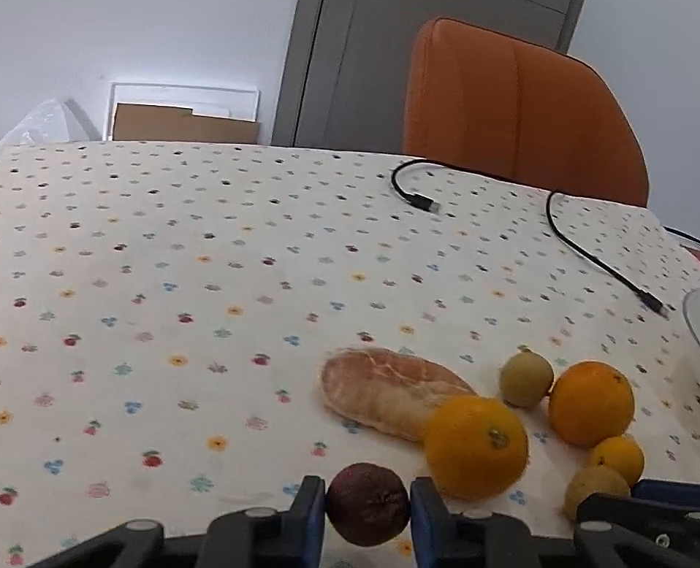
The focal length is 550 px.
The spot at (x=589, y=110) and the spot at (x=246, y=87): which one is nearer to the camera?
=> spot at (x=589, y=110)
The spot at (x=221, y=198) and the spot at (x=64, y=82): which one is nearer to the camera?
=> spot at (x=221, y=198)
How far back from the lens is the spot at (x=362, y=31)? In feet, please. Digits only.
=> 5.1
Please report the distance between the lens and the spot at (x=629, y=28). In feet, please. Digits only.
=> 4.4
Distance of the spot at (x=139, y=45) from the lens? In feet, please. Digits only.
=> 4.8
